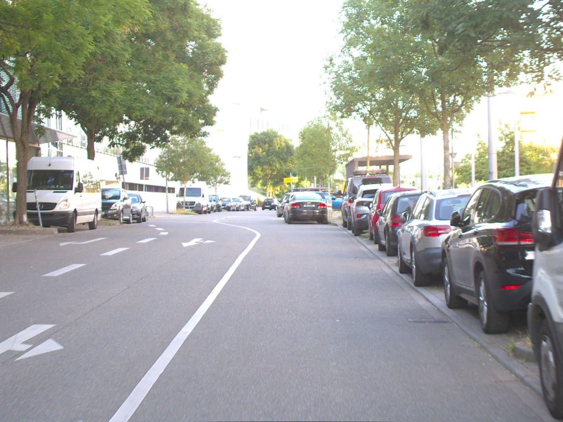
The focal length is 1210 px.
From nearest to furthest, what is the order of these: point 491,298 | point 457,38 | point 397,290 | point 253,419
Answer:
point 253,419, point 457,38, point 491,298, point 397,290

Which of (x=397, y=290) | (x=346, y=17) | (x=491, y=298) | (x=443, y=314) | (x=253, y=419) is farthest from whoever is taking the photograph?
(x=346, y=17)

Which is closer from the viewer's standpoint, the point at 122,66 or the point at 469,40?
the point at 469,40

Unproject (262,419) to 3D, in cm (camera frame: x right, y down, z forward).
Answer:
(-13, 139, 807)

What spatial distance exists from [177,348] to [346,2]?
25.7 m

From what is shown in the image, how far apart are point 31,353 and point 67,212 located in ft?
92.9

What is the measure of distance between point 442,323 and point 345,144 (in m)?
61.8

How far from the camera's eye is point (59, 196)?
39268 mm

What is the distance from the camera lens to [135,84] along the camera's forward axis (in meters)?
35.7

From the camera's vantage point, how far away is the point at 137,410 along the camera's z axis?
28.1ft

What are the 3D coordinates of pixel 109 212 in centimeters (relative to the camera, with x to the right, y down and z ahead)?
(-639, 6, 4479)

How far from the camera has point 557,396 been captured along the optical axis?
318 inches

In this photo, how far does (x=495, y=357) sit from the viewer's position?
11275mm

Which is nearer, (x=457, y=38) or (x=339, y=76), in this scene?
(x=457, y=38)

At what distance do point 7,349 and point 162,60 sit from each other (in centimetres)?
2659

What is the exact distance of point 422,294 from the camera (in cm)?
1763

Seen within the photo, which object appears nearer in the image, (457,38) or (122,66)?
(457,38)

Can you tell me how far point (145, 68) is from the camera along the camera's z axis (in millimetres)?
37097

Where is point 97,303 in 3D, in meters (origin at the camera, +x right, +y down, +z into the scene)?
(-2.44, 1.22, 15.98)

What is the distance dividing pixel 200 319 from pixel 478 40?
5655 millimetres

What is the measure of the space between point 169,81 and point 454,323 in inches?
951

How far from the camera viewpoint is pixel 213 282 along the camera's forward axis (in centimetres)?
1922

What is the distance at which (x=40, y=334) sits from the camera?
12.7 metres
